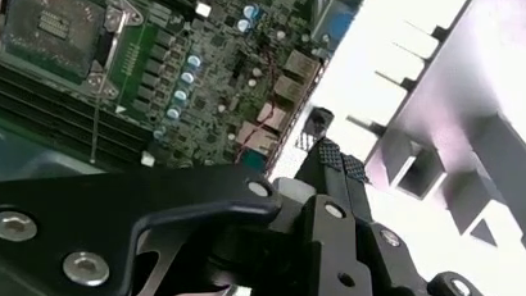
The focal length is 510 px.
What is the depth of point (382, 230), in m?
0.126
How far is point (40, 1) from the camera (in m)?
0.320
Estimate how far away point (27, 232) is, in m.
0.074
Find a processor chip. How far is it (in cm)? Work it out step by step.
Pixel: (53, 28)
Endpoints: (7, 8), (97, 43)
Size in pixels = sqrt((97 - 7)**2 + (43 - 8)**2) = 97 px
Real size ~ 5.9 cm
Depth = focal length * real size / size in pixels = 510 * 5.9 / 97 = 31.0 cm
